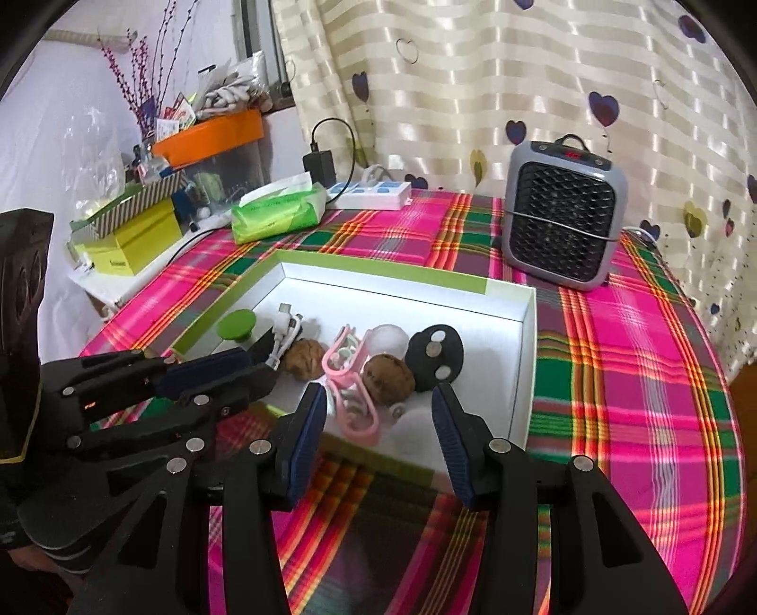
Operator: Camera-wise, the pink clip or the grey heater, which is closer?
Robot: the pink clip
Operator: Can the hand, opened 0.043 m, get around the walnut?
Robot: yes
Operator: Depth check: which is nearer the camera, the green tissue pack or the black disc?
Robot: the black disc
